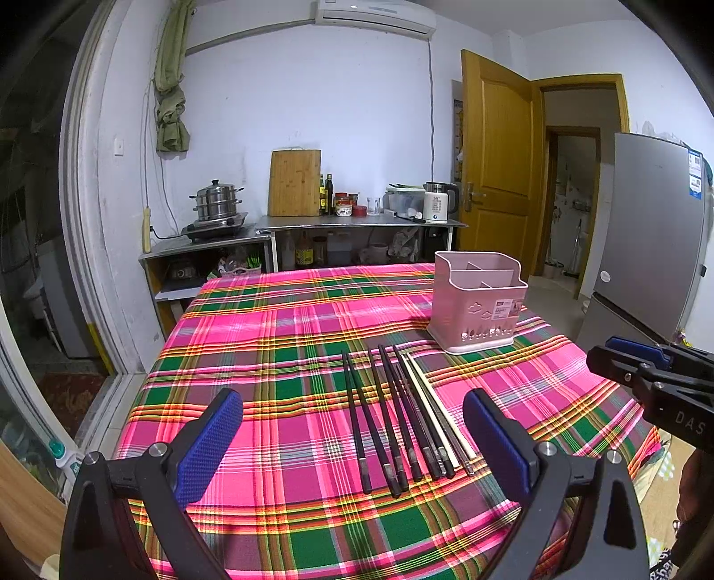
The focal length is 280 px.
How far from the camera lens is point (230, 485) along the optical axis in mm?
211

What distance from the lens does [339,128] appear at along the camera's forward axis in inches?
59.12

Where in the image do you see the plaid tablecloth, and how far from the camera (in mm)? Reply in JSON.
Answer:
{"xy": [290, 338], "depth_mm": 445}

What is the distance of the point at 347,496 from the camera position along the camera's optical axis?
8.37 inches

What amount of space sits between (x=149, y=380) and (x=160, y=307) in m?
1.26

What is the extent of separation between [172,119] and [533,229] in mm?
2672

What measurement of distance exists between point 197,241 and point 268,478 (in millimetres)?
1335

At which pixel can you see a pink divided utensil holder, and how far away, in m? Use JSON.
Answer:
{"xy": [477, 304], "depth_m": 0.378}

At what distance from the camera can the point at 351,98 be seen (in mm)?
1413

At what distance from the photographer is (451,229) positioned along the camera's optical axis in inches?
58.95

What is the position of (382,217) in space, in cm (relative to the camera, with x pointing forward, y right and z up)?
(163.7, 17.9, 59.3)

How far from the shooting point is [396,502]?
20.7cm

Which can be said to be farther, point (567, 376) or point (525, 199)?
point (525, 199)

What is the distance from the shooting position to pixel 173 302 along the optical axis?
1370mm

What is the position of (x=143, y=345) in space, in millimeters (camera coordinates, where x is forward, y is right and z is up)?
(1140, -1123, -181)

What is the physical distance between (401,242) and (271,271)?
844mm

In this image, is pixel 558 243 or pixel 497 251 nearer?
pixel 497 251

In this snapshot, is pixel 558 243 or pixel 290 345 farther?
pixel 558 243

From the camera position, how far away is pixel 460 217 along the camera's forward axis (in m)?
1.57
